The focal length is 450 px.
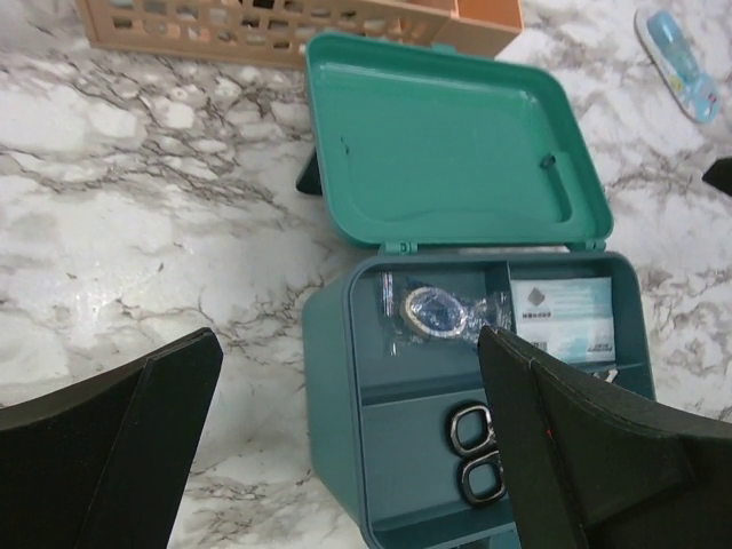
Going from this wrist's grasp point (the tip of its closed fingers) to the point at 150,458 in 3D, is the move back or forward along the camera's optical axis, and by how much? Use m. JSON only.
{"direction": "back", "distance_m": 0.049}

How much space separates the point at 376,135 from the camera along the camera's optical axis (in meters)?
0.306

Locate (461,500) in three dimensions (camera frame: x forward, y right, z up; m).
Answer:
(0.264, 0.054, -0.130)

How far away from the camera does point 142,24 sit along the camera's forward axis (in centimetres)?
30.8

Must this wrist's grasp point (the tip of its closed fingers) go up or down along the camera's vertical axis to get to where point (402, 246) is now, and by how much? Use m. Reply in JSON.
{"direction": "up", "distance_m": 0.037}

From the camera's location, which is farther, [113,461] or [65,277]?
[65,277]

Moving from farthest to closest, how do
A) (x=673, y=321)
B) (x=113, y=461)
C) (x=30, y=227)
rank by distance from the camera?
1. (x=673, y=321)
2. (x=30, y=227)
3. (x=113, y=461)

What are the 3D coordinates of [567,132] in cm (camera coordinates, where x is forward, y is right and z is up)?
(35.7, 15.9, 11.9)

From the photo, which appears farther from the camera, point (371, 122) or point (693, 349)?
point (693, 349)

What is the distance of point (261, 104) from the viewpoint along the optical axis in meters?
0.362

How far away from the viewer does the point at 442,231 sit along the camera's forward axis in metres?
0.276

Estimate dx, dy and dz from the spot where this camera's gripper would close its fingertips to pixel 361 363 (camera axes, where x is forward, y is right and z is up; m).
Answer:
(0.101, 0.003, -0.028)

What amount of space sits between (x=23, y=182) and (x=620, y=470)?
36.6 cm

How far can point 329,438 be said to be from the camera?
0.274 metres

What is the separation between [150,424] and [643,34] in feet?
2.228

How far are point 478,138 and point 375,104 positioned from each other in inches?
3.31

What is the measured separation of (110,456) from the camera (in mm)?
85

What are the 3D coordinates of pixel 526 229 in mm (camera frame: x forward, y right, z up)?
(301, 105, 34)

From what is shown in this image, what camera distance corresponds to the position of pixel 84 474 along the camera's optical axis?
0.255 feet

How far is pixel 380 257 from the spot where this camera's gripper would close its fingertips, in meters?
0.095

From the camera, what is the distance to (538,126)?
371mm

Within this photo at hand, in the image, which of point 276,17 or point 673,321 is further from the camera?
point 673,321

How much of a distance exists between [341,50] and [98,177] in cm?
19.1

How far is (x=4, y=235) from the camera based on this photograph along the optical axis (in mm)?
288

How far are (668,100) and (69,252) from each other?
2.162 ft

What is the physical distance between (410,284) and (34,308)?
244 mm

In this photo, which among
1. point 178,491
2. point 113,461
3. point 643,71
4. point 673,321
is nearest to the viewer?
point 113,461
